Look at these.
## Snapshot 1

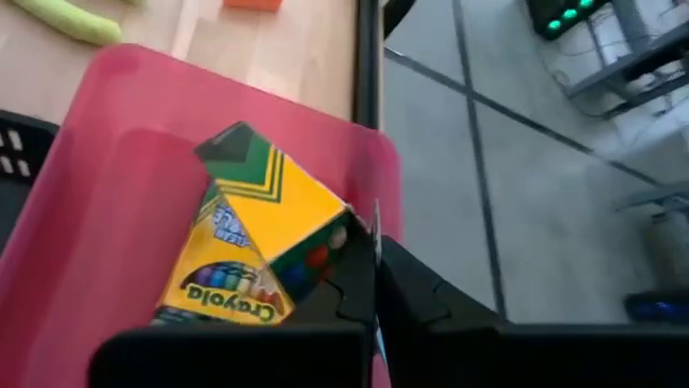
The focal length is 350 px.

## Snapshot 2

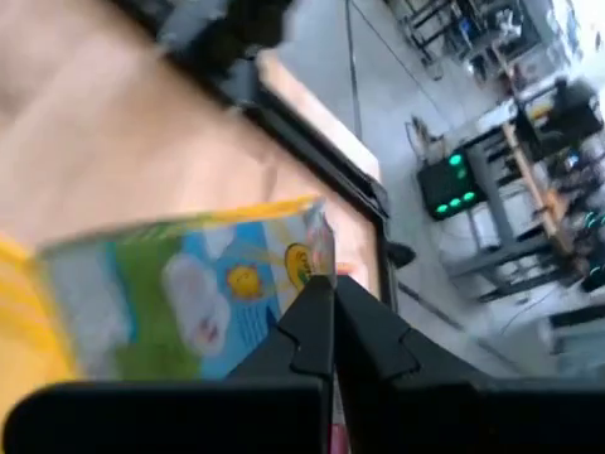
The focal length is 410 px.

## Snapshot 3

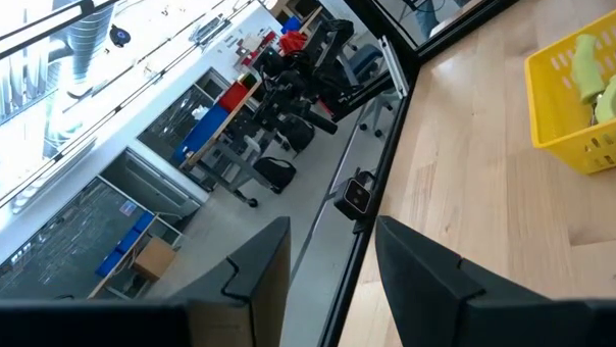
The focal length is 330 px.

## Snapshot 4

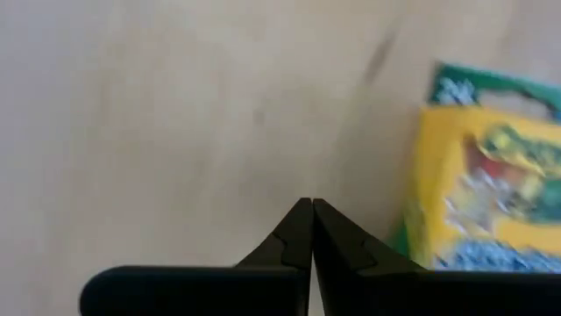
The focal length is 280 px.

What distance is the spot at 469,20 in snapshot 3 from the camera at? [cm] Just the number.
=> 65.7
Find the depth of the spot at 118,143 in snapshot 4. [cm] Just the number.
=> 11.9
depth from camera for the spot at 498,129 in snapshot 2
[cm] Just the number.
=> 374.8
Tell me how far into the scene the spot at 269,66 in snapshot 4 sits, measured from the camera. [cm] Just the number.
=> 11.7
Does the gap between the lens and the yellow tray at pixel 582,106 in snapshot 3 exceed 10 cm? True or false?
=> True
